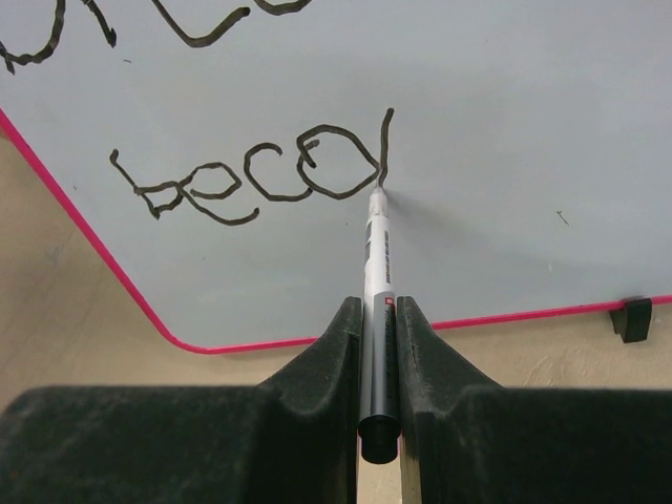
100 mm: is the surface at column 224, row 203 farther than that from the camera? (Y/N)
Y
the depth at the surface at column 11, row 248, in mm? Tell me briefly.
Maybe 391 mm.
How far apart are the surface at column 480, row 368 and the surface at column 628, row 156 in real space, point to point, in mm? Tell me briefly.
Roughly 151 mm in a straight line.
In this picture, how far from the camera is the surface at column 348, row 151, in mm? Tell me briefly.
Around 200 mm.
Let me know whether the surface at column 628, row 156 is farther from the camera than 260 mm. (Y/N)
N
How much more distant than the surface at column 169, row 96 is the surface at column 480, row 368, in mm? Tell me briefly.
82 mm more distance.
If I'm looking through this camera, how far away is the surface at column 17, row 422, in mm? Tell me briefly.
It's 35 mm away.
